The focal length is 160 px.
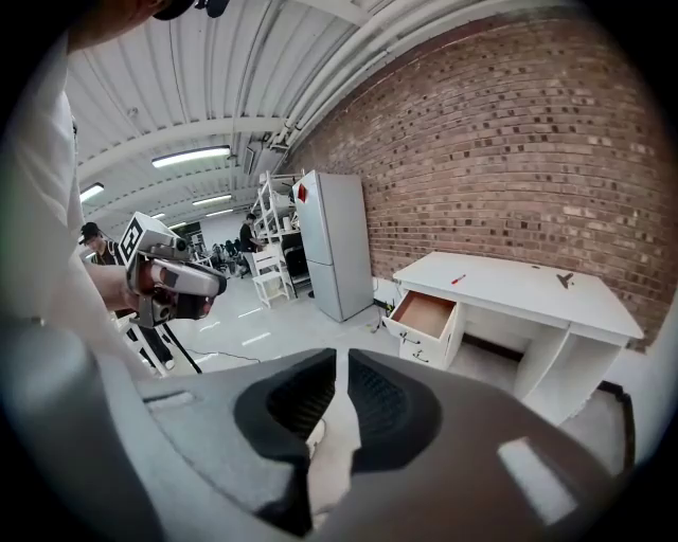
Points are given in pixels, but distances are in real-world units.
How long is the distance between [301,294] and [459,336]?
7.328 feet

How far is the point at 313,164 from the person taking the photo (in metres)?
2.285

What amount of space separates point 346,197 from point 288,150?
7.151 feet

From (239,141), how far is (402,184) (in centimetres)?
312.2

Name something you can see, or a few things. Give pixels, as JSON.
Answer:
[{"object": "desk", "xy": [518, 283]}]

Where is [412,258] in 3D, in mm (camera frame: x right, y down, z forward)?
(684, -98, 1434)

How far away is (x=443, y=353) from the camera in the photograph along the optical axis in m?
0.760

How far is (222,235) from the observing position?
499.5 centimetres

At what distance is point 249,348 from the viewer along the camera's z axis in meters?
1.448

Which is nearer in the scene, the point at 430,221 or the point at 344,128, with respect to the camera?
the point at 430,221

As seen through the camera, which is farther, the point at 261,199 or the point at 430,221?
the point at 261,199

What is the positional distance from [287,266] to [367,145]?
195.6cm

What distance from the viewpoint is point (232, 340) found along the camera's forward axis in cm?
159.7

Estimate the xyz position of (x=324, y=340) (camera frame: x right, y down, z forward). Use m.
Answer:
(-0.154, 0.704, 1.496)

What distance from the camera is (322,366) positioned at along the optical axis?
3.57 inches

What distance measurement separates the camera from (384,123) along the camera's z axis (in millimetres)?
1162

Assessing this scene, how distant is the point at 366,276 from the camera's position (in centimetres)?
184.2

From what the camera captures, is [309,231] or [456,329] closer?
[456,329]
